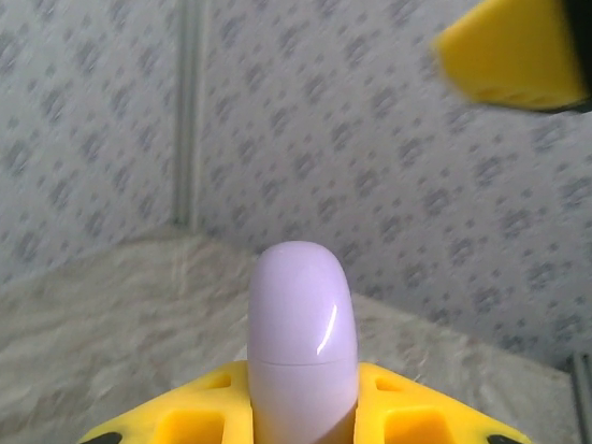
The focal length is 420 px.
### How far from the camera would you say point (520, 199) is?
24.2 inches

### Is point (85, 41) or is point (84, 415) the farther one from the camera?
point (85, 41)

### How far is point (161, 257) from where the picture was taken?
27.4 inches

### Is point (61, 343) nearer to the point the photo was taken from than point (149, 286)?
yes

### What is the depth value of point (39, 311)?
20.6 inches

